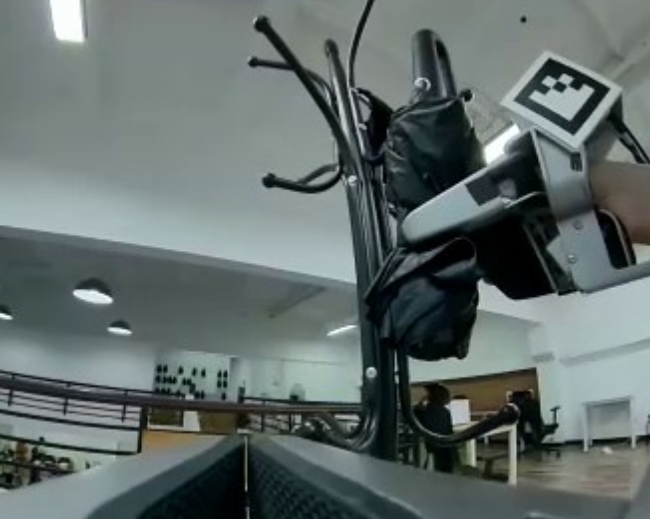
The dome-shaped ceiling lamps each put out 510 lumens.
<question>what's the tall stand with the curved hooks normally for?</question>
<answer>It's normally used for hanging up coats, hats and bags.</answer>
<question>How far does the surface at (48, 148) lie from the point of view of this shot? Answer in feet. Reply in plain English.</question>
<answer>The surface at (48, 148) appears at a camera distance of 6.3 feet.</answer>
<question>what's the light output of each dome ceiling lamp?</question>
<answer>Each one puts out 510 lumens.</answer>
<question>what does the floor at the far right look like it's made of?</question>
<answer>It looks like wood or a wood-look laminate.</answer>
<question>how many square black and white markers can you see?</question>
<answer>Just one</answer>
<question>Seen from the camera, which is farther off, the spot @ (429, 308) or the surface at (337, 242)? Reply in plain English.</question>
<answer>Of the spot @ (429, 308) and the surface at (337, 242), the one sitting further away is the surface at (337, 242).</answer>
